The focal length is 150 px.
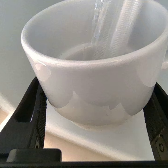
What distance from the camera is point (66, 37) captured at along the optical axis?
5.30 inches

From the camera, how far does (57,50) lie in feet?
0.434

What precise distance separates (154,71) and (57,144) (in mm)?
158

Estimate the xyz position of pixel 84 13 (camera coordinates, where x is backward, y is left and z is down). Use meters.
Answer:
(-0.127, 0.000, -0.058)

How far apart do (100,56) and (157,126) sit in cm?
7.5

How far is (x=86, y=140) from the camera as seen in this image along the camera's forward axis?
15.1 centimetres

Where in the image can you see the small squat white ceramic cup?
[99,77]

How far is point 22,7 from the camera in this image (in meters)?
0.174

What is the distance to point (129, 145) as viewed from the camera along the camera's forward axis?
137mm

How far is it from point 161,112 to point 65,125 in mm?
101

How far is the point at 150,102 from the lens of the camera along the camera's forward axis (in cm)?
10.5

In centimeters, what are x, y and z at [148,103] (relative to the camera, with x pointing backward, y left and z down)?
(-10.8, -4.5, 1.4)

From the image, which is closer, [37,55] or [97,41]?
[37,55]

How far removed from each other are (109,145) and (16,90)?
13.1cm

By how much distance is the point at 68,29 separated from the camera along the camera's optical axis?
13.2cm

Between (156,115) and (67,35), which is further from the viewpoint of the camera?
(67,35)

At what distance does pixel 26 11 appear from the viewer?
0.593 feet

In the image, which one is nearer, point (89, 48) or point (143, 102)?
point (143, 102)
